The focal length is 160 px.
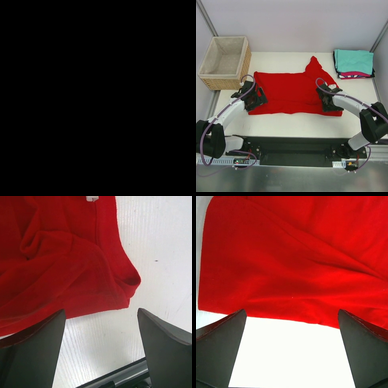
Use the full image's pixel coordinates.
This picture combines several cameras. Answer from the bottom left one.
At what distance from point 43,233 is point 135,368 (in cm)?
27.6

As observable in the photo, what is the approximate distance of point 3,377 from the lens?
6.3cm

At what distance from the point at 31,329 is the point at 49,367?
0.104 ft

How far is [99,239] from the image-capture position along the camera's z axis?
0.489ft

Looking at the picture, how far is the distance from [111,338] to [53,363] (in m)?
0.121

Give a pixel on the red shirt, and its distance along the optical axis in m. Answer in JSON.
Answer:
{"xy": [42, 264], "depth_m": 0.129}

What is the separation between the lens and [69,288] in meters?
0.156

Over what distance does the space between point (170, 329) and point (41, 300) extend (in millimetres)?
104

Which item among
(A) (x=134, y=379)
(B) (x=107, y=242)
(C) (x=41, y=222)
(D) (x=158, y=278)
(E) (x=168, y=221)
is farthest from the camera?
(A) (x=134, y=379)

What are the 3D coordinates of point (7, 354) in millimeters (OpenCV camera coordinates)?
(-35, 24, 62)

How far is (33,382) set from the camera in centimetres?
8.3

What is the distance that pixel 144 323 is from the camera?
127 mm

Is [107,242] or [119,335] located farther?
[119,335]

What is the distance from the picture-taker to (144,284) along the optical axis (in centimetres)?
20.4

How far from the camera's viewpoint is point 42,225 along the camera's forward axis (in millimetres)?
129

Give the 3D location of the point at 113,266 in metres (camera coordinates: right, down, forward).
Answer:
(0.019, -0.028, 0.171)

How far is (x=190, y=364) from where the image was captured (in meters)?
0.060

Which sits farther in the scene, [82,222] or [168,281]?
[168,281]
